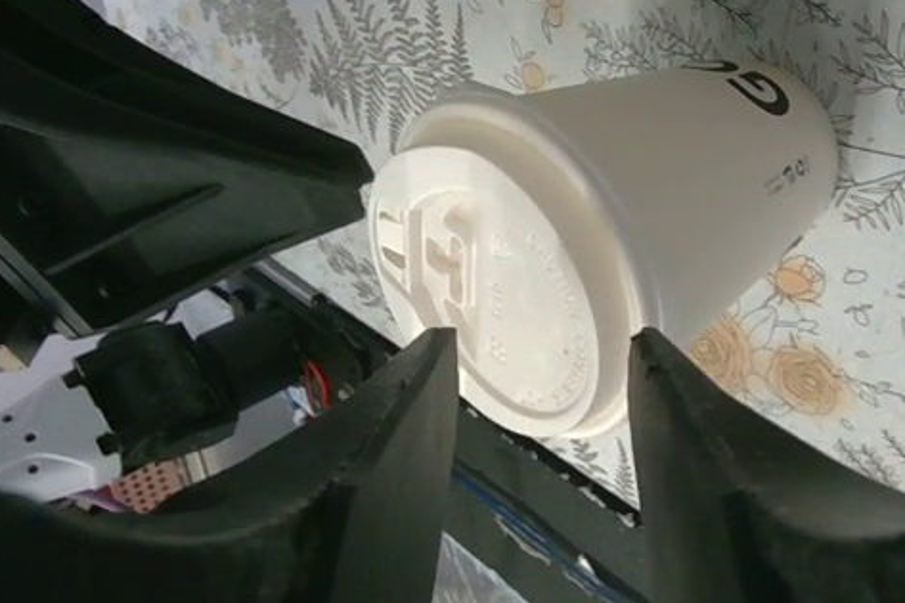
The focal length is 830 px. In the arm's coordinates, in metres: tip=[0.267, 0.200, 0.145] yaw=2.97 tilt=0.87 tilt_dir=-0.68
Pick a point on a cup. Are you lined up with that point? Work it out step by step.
Cup: at (586, 207)
Going straight down, the gripper lands at: (659, 266)
Error right in the image ≈ -0.017 m
Error up in the image ≈ 0.008 m
Image right, in the arm's axes = (cos(yaw), sin(yaw)) = (cos(2.97), sin(2.97)) = (-0.985, 0.171)
Image up, in the arm's axes = (-sin(yaw), cos(yaw)) = (-0.171, -0.985)
Move = error right × image right + error up × image up = -0.017 × (-0.985, 0.171) + 0.008 × (-0.171, -0.985) = (0.015, -0.011) m
New position = tip + move = (0.267, 0.200) + (0.015, -0.011) = (0.282, 0.189) m
Length of the move = √(0.015² + (-0.011)²) = 0.019 m
Lined up (within 0.02 m)? 0.019 < 0.02, so yes
